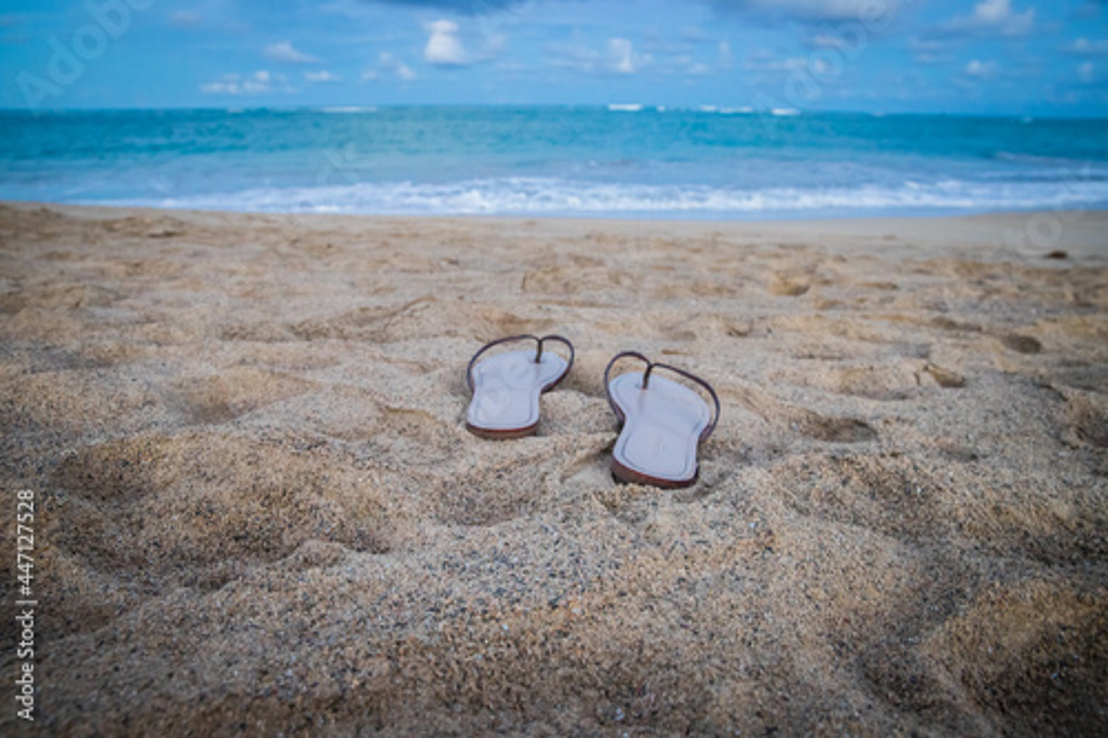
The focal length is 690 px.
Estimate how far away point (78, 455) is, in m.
0.502
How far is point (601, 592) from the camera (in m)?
0.402
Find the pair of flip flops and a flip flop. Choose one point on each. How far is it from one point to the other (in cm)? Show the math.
Pair of flip flops: pixel (628, 395), depth: about 64.8 cm
Flip flop: pixel (659, 424), depth: about 59.4 cm
Offset across the image: about 3.1 cm
Depth offset = 64.8 - 59.4 = 5.4 cm
Distance = sqrt(offset across the image^2 + depth offset^2) = sqrt(3.1^2 + 5.4^2) = 6.2 cm
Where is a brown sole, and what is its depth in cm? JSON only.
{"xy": [650, 479], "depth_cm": 51.6}
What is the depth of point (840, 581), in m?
0.425
